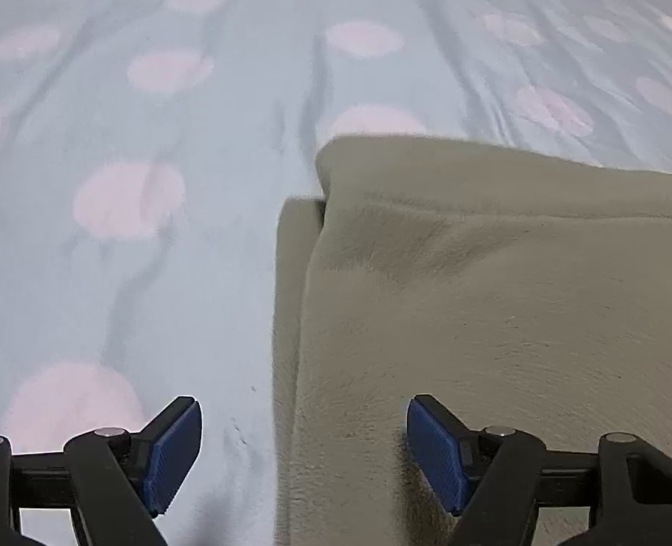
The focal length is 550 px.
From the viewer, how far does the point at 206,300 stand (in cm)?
28.1

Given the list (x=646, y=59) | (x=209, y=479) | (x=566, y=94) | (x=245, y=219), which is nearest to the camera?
(x=209, y=479)

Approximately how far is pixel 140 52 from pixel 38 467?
1.379ft

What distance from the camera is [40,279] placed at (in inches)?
10.89

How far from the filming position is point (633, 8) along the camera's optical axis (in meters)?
0.64

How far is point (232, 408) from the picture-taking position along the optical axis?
9.72 inches

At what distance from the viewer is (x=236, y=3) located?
491 mm

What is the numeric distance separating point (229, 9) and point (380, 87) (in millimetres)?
185

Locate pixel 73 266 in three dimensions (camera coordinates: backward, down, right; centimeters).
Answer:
(-28.4, -0.4, -14.6)

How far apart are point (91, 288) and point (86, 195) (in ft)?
0.24

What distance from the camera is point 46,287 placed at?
0.27 m

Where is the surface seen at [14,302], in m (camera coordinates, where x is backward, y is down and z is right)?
(-0.266, 0.016, -0.175)

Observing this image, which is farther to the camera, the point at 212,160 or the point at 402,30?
the point at 402,30

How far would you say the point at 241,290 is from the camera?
287mm

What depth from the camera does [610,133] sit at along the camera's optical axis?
42.7 centimetres

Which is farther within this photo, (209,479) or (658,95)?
(658,95)

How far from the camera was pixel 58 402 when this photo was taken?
0.24 metres

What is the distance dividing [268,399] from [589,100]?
40.0cm

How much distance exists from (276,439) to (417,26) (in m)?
0.42

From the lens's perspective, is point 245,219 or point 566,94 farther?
point 566,94

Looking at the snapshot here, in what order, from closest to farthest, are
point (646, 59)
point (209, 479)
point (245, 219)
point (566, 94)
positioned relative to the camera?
point (209, 479) < point (245, 219) < point (566, 94) < point (646, 59)

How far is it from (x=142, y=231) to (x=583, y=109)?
1.249ft

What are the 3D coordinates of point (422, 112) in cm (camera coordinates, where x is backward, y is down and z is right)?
(-40.3, -12.1, 6.6)
